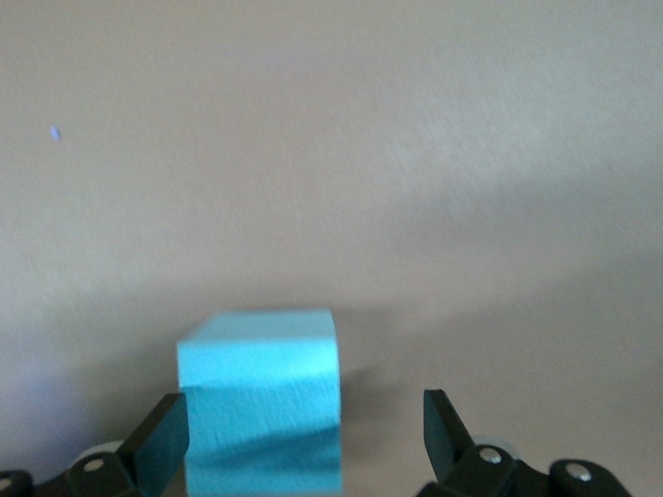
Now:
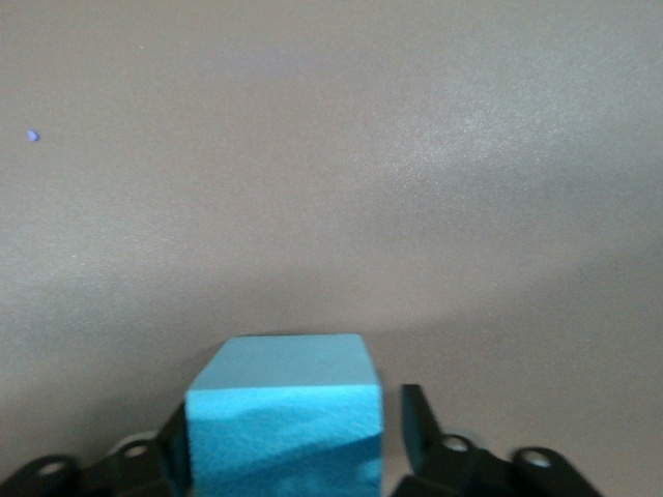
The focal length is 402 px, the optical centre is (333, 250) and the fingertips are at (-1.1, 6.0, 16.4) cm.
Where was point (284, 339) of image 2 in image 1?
[268, 315]
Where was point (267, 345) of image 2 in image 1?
[252, 319]
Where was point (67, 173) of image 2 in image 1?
[84, 167]
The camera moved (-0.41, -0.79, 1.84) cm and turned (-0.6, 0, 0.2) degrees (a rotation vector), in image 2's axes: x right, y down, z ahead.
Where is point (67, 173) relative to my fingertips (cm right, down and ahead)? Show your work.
In image 1: (84, 167)
Lens distortion: small
With the camera's turn undone = (84, 167) rotated by (0.6, 0, -0.2) degrees = (83, 163)
Disparity in x = 83 - 67 = 16 px
Pixels from centre = 83 - 333 = -250 px
Depth = (focal length · move right - pixels from centre · move ahead) / disparity = (402 · (-0.41) - (-250) · 1.84) / 16 = (-164.82 - (-460)) / 16 = 295.18 / 16 = 18.4 cm
Right of the camera = (x - centre x) · depth / focal length = (67 - 333) · 18.4 / 402 = -12.2 cm
Down from the camera = (y - centre y) · depth / focal length = (173 - 250) · 18.4 / 402 = -3.5 cm
Offset = (right, down, depth) - fingertips = (-12.2, -3.5, 18.4) - (-1.1, 6.0, 16.4) = (-11.1, -9.5, 2.0) cm
Between the fingers? no
